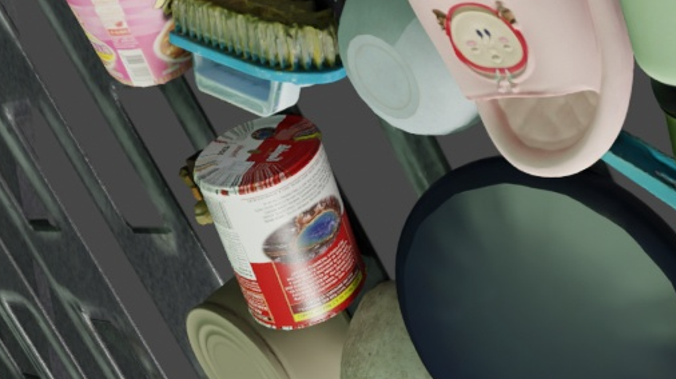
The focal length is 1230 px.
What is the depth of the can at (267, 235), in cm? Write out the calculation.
Edge pixels: (243, 123), (323, 322)
True size ≈ 14.4 cm
Apparent size = √((323 − 243)² + (322 − 123)²) = 214 px
Depth = focal length × true size / apparent size = 1230 × 14.4 / 214 = 82.8 cm
